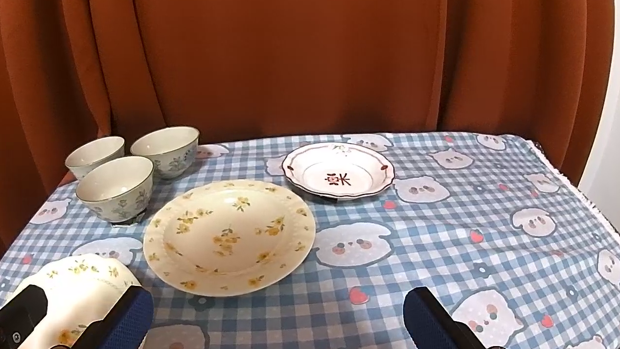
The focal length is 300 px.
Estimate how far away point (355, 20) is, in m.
0.480
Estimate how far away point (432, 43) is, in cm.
48.5
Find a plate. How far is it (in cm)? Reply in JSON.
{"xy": [232, 238], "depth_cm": 37.0}
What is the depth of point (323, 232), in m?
0.382
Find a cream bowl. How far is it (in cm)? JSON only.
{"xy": [115, 204], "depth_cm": 35.1}
